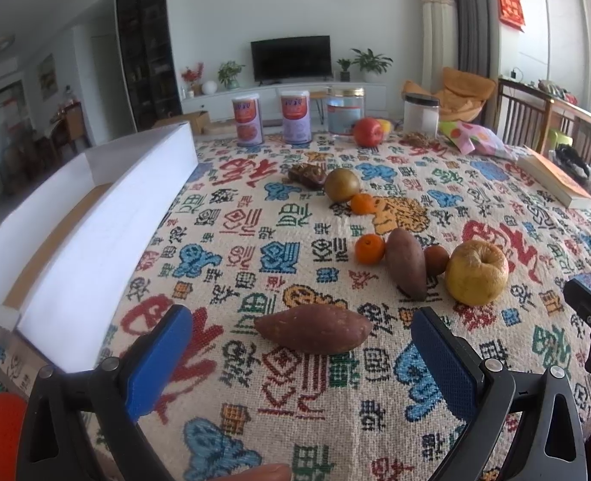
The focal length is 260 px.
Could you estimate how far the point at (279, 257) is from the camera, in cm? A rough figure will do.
29 cm.
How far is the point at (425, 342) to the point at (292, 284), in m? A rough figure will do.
0.17 m.
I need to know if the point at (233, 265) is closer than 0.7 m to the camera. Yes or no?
Yes.
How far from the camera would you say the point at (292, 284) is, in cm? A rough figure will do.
26 cm.
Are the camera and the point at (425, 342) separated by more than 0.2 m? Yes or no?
No.
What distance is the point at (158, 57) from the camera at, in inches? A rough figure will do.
90 in.
